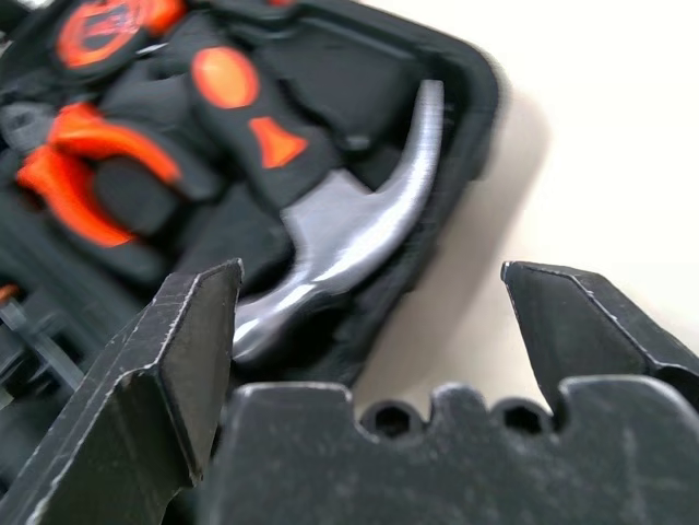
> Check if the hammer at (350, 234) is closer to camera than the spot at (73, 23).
yes
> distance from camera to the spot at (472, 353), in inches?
about 5 inches
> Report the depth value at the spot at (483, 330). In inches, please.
about 5 inches
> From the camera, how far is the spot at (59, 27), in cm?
about 22 centimeters
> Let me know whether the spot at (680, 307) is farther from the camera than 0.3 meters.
no
